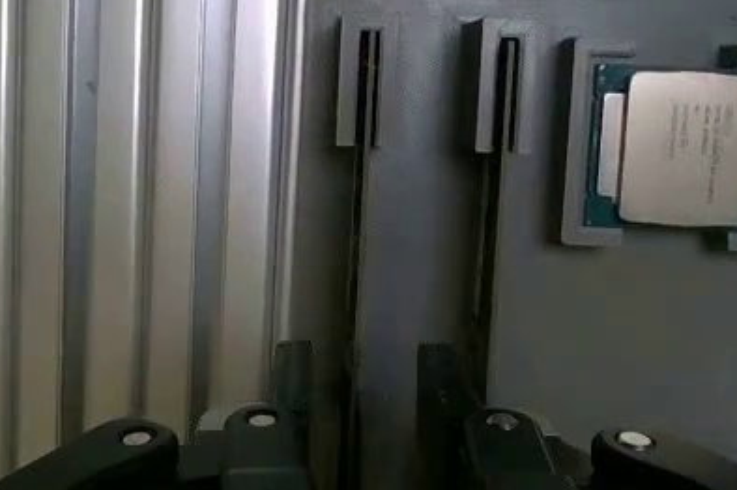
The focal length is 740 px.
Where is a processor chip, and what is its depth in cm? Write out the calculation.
Pixel: (691, 122)
Endpoints: (686, 225), (700, 71)
Apparent size = sqrt((700 - 686)^2 + (225 - 71)^2) = 155 px
Physical size: about 4.2 cm
Distance from the camera = focal length * physical size / apparent size = 740 * 4.2 / 155 = 20.1 cm
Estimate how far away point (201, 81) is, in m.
0.223
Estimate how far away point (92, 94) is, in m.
0.224
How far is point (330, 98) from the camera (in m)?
0.216
